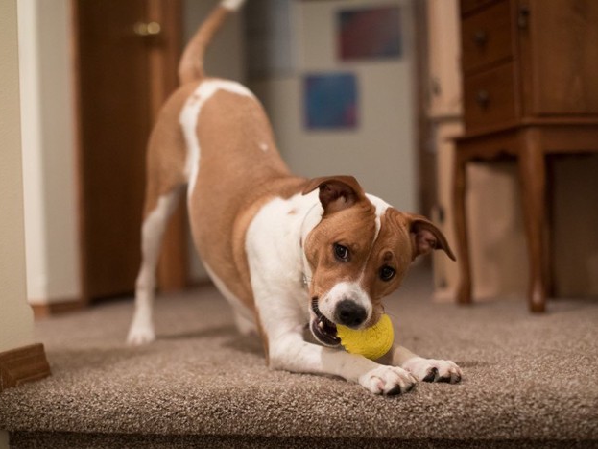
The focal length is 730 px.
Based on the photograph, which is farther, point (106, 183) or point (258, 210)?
point (106, 183)

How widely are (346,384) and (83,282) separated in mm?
2592

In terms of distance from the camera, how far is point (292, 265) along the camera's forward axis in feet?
6.31

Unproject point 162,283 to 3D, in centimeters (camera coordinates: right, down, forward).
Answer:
(-91, 39, 485)

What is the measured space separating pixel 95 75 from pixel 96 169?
54 centimetres

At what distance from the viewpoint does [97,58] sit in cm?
421

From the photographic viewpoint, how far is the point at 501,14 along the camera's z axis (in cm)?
296

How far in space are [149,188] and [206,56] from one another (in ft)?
9.40

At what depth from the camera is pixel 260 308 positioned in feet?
6.57

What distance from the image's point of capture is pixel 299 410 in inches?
63.4

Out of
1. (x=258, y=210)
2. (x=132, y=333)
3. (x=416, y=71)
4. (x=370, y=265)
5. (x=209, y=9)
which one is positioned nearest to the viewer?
(x=370, y=265)

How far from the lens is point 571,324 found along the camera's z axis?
8.08 ft

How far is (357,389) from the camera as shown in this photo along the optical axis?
5.27 feet

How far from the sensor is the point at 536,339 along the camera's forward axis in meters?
2.19

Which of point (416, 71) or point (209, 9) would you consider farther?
point (416, 71)

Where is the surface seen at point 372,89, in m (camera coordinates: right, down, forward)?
(0.66, -1.20, 6.50)

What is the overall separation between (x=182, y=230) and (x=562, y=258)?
2.54 metres

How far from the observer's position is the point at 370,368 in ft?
5.44

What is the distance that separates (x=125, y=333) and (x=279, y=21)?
4.34m

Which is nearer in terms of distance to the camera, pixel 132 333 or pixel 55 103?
pixel 132 333

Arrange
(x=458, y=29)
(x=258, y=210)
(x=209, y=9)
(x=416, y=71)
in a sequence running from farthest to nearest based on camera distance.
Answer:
(x=416, y=71) > (x=209, y=9) > (x=458, y=29) > (x=258, y=210)

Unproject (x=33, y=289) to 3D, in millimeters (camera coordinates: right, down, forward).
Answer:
(-1321, 324, 3617)

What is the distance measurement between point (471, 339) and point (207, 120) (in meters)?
1.14
